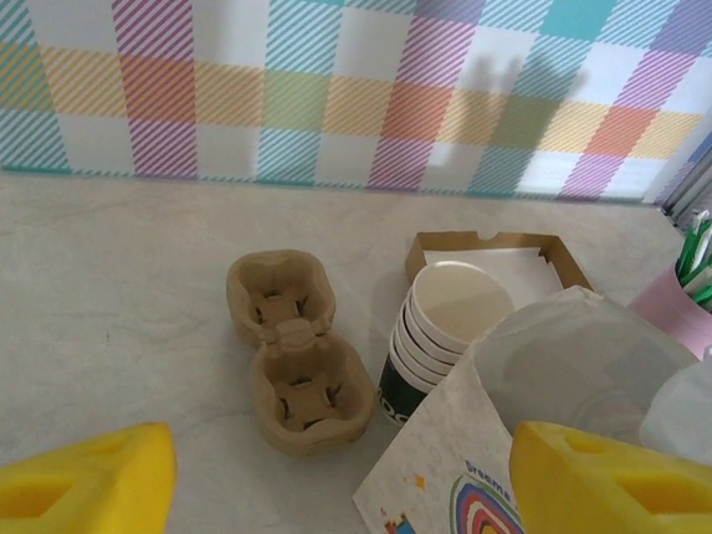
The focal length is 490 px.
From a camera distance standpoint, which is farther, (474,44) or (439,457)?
(474,44)

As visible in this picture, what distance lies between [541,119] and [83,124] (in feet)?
2.149

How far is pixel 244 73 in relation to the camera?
0.618m

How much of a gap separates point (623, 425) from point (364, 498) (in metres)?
0.216

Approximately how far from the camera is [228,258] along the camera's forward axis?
61.1 centimetres

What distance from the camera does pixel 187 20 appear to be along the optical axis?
0.558 meters

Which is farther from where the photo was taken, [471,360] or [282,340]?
[282,340]

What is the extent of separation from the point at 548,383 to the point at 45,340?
47.7 cm

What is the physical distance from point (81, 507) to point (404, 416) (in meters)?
0.447

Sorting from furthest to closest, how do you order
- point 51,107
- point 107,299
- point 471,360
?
point 51,107, point 107,299, point 471,360

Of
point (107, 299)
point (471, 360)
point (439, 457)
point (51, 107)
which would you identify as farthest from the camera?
point (51, 107)

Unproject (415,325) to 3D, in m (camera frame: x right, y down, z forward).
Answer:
(0.048, 0.047, 0.394)

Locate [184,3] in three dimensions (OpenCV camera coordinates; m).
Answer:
(-0.195, -0.301, 0.543)

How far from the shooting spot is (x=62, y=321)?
50.5 centimetres

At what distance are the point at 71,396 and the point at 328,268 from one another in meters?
0.322

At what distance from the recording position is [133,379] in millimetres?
480

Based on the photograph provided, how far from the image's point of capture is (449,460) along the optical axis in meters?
0.282

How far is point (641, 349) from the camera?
0.302 metres

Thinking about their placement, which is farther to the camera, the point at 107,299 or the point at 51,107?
the point at 51,107

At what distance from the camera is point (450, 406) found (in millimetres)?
268

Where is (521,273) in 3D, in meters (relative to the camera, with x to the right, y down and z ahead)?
(0.220, 0.009, 0.658)

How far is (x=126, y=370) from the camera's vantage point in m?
0.484

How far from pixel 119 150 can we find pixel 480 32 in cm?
51.1
